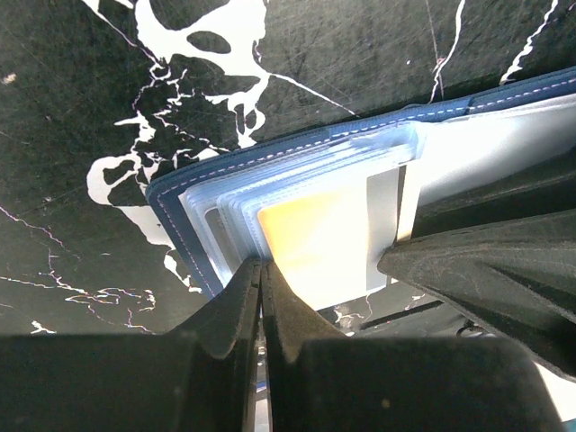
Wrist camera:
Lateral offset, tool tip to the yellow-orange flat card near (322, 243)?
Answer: Right: 24 millimeters.
